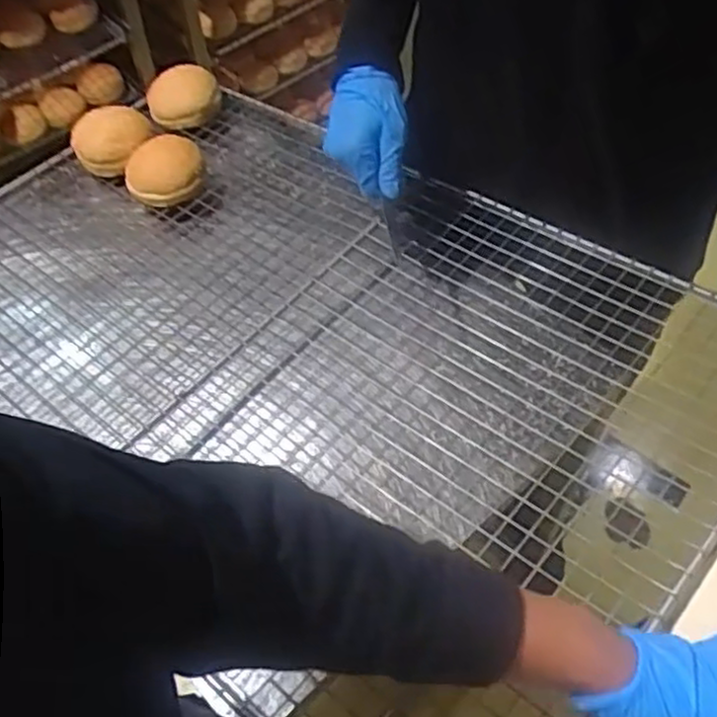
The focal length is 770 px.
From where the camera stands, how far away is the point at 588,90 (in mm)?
933

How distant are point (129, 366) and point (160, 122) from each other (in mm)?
363

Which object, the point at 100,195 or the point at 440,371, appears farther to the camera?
the point at 100,195

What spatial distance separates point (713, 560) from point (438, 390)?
0.921 ft

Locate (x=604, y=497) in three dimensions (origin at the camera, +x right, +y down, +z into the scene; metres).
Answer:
(0.192, 0.108, 0.599)

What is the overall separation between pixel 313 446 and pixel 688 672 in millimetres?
366

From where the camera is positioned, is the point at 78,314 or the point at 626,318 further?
the point at 78,314

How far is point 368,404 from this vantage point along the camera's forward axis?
2.438ft

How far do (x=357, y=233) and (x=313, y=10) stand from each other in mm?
1201

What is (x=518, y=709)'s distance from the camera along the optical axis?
509mm

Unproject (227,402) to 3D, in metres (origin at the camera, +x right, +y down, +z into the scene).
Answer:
(-0.130, 0.044, 0.763)

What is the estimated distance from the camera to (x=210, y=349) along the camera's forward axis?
0.79 metres

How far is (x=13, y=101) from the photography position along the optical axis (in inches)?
58.39

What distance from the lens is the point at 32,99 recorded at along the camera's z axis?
1.56m

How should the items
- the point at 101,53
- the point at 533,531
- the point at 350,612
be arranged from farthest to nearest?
the point at 101,53, the point at 533,531, the point at 350,612

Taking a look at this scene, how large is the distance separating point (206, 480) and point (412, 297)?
436 millimetres

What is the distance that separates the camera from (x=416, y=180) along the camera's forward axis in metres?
0.88

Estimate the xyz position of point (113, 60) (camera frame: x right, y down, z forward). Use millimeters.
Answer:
(-502, -609, 1571)

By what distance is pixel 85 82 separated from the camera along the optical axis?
62.55 inches

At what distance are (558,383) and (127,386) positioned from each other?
1.381ft

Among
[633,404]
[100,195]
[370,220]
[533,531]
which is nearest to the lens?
[533,531]

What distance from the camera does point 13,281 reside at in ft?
2.77
